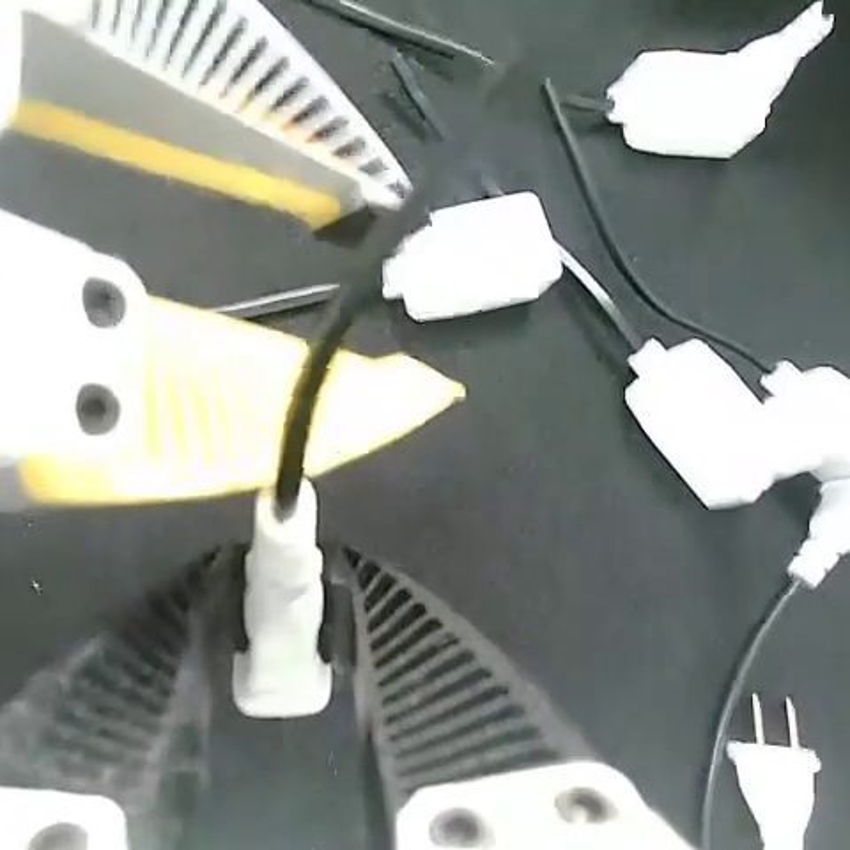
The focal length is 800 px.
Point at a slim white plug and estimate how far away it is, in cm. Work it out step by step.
Pixel: (280, 647)
Endpoints: (243, 600), (323, 600)
Size in the image = 323 - 243 = 80 px
Real size: about 1.2 cm
Depth = focal length * real size / size in the image = 800 * 1.2 / 80 = 12.0 cm
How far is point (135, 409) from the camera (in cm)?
8.4
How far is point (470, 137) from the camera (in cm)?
26.9
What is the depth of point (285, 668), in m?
0.124
